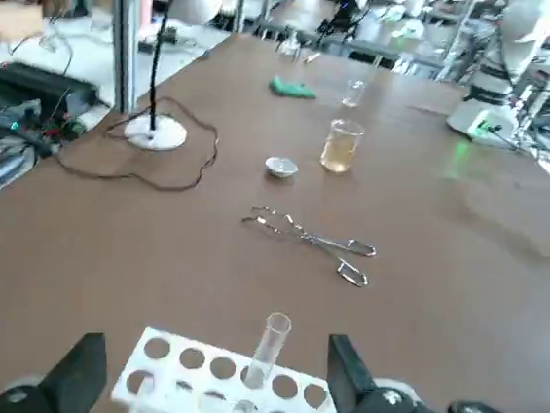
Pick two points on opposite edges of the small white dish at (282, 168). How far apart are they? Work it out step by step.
Actual size ≈ 6.7 cm
Edges: (267, 167), (297, 167)
Size in pixels = 297 − 267 = 30 px
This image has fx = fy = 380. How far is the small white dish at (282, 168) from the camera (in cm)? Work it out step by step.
Depth = focal length × actual size ÷ size in pixels = 380 × 6.7 ÷ 30 = 84.9 cm
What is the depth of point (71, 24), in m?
1.538
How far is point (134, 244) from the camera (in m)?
0.573
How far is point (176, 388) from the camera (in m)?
0.312
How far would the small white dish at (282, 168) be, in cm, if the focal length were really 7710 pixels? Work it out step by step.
Depth = focal length × actual size ÷ size in pixels = 7710 × 6.7 ÷ 30 = 1721.9 cm
